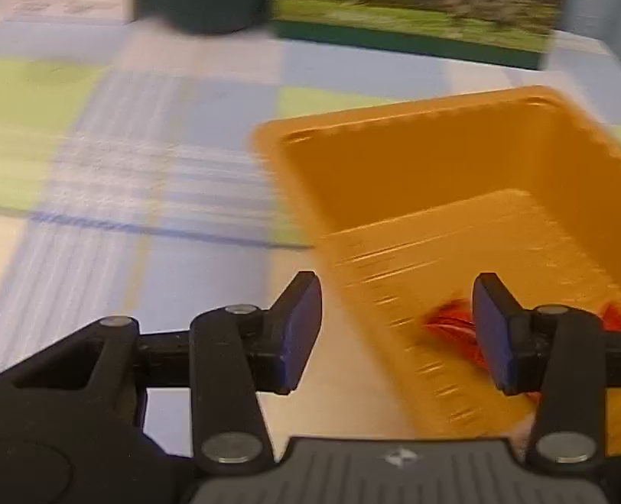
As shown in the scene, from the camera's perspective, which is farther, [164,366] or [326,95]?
[326,95]

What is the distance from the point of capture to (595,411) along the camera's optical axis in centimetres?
6.7

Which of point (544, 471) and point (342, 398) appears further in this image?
point (342, 398)

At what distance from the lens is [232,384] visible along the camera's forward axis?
0.082 meters

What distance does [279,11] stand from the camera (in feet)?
1.600

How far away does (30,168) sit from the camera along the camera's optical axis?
0.340 m

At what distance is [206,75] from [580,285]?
1.056 ft

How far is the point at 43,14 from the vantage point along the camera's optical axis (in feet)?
1.581

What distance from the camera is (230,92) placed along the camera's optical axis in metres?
0.431

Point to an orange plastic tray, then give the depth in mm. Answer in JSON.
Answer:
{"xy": [415, 114], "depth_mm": 309}

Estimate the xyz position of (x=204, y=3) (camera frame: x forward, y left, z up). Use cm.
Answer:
(47.1, 10.0, 21.6)

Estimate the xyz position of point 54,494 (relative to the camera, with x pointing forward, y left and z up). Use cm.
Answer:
(5.7, 3.0, -2.9)

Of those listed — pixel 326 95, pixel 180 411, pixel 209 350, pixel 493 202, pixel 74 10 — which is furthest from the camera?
pixel 74 10

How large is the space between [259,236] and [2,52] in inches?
12.27

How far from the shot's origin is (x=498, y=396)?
261mm

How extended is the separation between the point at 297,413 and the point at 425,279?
108 mm

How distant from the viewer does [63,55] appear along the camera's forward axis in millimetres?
442

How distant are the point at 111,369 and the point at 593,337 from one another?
3.10 inches
